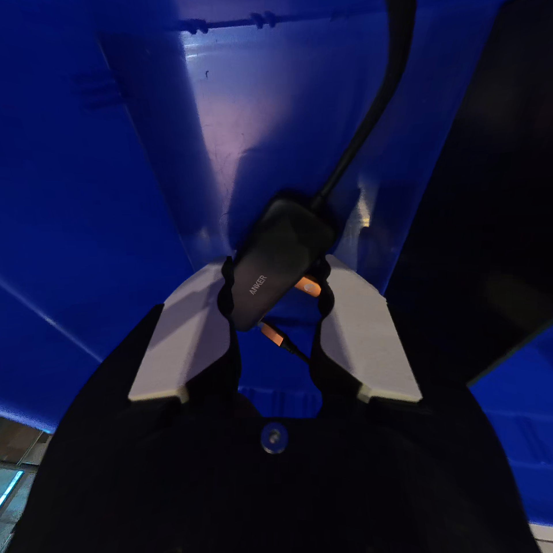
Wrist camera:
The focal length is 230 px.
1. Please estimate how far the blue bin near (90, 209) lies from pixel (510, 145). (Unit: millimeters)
137 millimeters
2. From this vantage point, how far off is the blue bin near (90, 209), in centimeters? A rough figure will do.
9 centimeters
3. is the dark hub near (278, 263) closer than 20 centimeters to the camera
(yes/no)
yes
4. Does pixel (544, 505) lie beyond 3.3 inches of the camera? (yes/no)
yes
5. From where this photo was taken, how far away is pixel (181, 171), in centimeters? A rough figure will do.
12 centimeters
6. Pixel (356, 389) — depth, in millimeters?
63 millimeters
